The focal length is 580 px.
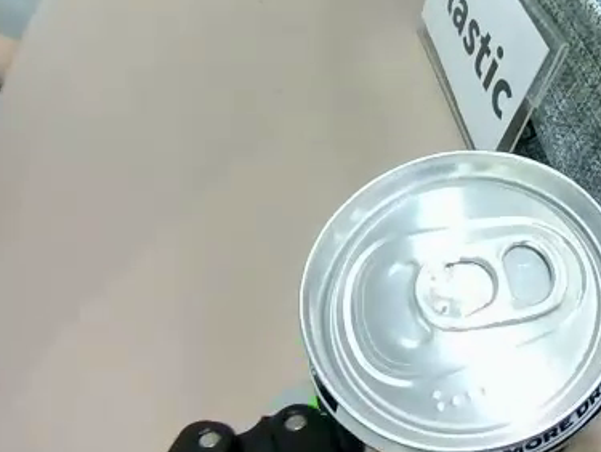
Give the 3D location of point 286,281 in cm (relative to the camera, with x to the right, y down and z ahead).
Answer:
(-0.6, 2.3, 24.5)

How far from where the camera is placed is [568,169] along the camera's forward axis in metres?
0.18

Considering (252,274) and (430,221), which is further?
(252,274)

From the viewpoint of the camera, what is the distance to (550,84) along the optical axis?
182 mm

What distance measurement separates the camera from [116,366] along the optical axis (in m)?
0.24

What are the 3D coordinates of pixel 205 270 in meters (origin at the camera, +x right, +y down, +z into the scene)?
(-0.043, 0.020, 0.258)

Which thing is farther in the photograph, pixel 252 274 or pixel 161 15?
pixel 161 15

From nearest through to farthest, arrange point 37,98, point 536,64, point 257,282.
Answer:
point 536,64, point 257,282, point 37,98

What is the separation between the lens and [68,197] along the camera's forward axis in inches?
12.00

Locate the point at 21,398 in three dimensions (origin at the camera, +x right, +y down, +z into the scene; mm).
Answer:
(-134, 83, 247)

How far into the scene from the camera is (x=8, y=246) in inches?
11.74

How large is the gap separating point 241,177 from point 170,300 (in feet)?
0.23

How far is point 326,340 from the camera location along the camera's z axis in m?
0.09

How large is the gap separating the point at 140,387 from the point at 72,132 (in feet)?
0.56

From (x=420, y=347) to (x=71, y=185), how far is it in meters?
0.27

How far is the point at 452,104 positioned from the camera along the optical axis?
27.1 cm

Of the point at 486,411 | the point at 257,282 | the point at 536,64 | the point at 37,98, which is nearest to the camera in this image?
the point at 486,411

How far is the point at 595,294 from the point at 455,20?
0.21m

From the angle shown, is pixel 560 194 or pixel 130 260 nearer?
pixel 560 194

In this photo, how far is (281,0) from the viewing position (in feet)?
1.14

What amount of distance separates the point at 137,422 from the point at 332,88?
0.19 m

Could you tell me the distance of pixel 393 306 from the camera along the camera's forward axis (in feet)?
0.30

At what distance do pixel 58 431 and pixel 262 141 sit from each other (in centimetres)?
17.0
